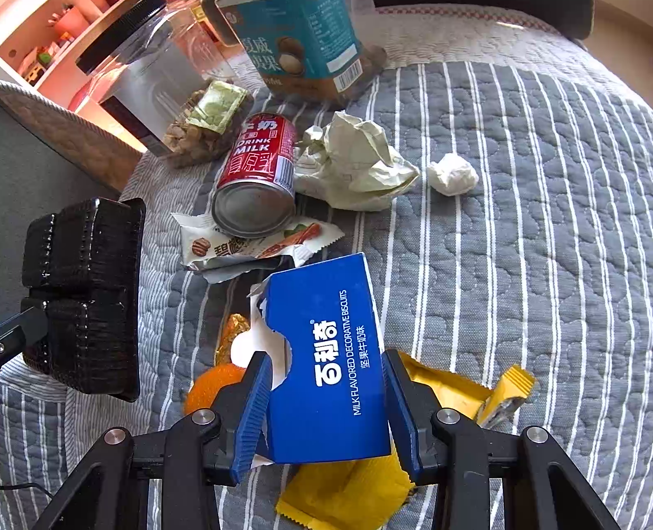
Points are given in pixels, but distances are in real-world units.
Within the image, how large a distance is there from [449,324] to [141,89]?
276 millimetres

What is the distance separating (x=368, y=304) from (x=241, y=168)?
10.4 cm

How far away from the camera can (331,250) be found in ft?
0.613

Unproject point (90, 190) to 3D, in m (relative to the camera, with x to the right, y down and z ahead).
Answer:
(-0.234, -0.077, 0.216)

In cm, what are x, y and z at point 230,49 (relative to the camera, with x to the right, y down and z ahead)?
(-14.5, -33.0, 34.4)

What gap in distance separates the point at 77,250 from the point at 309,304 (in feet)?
0.392

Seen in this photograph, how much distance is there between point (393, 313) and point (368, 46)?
0.223 m

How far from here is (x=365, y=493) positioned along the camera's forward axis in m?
0.110

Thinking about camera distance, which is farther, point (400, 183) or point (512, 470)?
point (400, 183)

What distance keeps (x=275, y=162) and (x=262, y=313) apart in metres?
0.088

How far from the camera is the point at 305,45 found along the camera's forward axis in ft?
0.538

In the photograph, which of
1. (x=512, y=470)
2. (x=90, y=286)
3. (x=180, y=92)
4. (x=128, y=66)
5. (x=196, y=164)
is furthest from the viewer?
(x=196, y=164)

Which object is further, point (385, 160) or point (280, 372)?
point (385, 160)

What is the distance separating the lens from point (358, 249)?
0.597ft

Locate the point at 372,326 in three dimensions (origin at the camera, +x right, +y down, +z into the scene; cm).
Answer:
(1.8, 2.3, 10.9)

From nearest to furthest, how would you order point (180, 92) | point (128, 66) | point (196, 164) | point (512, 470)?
point (512, 470) < point (128, 66) < point (180, 92) < point (196, 164)

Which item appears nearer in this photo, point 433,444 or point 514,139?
point 433,444

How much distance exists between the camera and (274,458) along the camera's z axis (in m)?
0.093

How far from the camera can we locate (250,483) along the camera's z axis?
14.6 centimetres

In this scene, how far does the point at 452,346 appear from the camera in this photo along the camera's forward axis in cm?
14.6

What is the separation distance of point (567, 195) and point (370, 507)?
0.226 meters

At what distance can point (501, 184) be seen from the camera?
168mm

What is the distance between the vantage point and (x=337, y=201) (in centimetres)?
17.7
